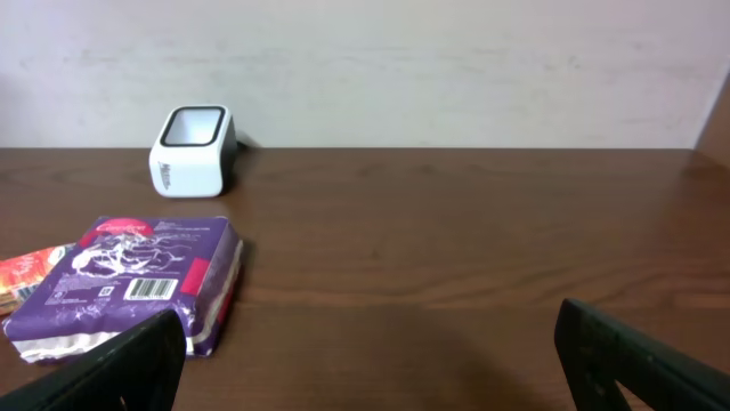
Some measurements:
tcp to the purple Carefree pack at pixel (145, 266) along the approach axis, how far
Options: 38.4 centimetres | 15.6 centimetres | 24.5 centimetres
15.6 centimetres

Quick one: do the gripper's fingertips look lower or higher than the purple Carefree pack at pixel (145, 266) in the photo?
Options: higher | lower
lower

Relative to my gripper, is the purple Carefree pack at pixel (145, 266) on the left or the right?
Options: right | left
left

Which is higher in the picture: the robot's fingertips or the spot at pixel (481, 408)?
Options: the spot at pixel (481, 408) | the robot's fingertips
the robot's fingertips

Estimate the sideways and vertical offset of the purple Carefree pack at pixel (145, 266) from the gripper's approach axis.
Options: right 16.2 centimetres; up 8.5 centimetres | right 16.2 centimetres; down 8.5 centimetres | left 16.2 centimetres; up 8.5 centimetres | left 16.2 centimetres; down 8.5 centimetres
left 16.2 centimetres; down 8.5 centimetres

